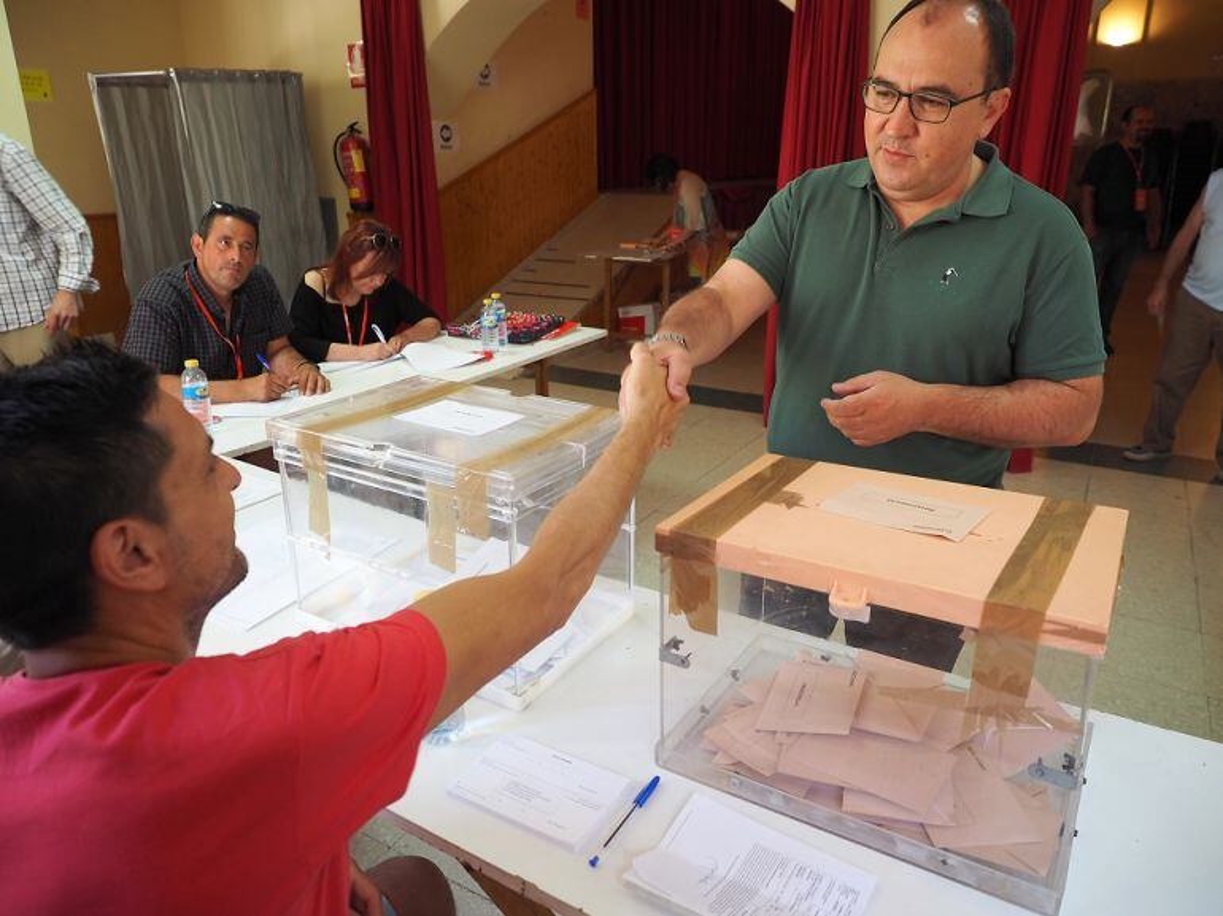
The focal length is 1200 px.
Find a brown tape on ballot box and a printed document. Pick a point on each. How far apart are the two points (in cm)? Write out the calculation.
Brown tape on ballot box: pixel (1022, 611), depth ≈ 111.3 cm
Printed document: pixel (543, 791), depth ≈ 134.1 cm
Difference in the image plane ≈ 51.2 cm
Depth difference = 134.1 − 111.3 = 22.8 cm
Total distance = √(difference in the image plane² + depth difference²) = √(51.2² + 22.8²) = 56.0 cm
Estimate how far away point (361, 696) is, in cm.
101.9
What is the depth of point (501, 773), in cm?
137.2
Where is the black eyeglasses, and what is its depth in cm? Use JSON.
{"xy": [915, 102], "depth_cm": 156.4}
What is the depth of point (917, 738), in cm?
128.9
